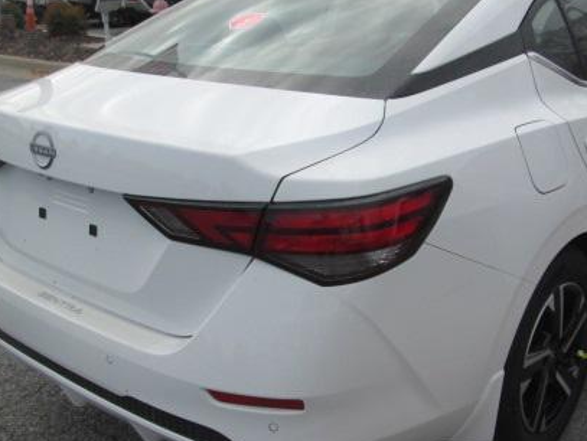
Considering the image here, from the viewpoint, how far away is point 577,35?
260cm

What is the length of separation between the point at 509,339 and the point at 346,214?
693 mm

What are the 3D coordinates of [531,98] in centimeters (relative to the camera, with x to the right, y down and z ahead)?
(71, -36, 228)

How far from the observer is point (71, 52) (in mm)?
11973

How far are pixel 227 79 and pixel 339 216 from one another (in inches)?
29.4

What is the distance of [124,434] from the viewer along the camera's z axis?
9.20ft

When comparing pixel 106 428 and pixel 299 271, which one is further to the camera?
pixel 106 428

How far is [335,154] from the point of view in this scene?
1.83 metres

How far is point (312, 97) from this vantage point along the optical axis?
6.82ft

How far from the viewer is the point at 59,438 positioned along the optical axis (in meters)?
2.81

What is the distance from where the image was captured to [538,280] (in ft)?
7.09

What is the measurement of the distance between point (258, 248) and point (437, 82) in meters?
0.71

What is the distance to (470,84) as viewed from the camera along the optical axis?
6.99 feet

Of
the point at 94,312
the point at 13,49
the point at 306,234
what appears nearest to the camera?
the point at 306,234

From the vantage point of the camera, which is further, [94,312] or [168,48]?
[168,48]

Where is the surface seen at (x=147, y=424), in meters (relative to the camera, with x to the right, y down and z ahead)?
(-0.37, 0.52, 2.03)

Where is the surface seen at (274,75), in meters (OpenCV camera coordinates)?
(-0.05, -0.42, 2.27)

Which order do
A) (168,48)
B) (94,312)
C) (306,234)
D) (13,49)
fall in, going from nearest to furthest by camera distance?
(306,234) → (94,312) → (168,48) → (13,49)

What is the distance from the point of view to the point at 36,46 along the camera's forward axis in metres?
12.7

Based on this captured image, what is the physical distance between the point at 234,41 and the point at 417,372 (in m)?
1.30

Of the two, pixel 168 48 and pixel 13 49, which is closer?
pixel 168 48

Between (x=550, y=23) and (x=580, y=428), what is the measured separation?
1407 millimetres

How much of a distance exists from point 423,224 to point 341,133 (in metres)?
0.30
